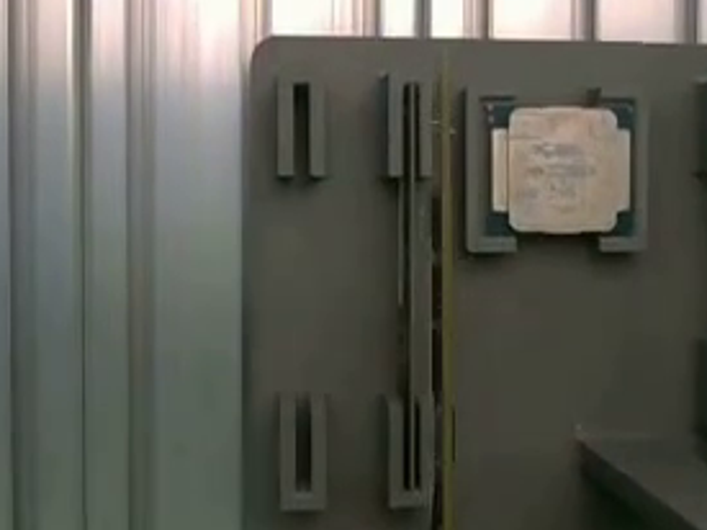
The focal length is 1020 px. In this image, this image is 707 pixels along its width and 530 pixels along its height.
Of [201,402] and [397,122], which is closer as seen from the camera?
[397,122]

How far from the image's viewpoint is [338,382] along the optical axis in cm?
35.6

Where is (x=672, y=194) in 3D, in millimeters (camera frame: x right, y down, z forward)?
(116, -26, 363)

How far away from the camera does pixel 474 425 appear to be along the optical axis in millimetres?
361

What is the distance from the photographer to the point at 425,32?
360 millimetres

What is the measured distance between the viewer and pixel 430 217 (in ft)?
1.16

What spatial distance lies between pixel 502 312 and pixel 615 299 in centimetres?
4.2

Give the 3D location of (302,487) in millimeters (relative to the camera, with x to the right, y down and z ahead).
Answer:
(-17, 75, 343)

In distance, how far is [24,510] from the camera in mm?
357

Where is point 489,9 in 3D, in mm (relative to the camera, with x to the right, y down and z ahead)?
(49, -92, 362)

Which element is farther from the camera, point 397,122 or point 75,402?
point 75,402

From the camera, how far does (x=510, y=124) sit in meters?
0.34

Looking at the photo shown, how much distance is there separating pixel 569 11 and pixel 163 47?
146 millimetres

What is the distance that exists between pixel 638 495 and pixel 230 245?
15.9cm

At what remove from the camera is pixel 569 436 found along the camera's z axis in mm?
365

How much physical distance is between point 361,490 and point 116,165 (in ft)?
0.46

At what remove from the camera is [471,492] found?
1.187 feet

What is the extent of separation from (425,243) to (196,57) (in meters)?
0.10

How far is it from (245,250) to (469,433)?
0.336 feet

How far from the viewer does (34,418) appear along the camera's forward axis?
14.00 inches
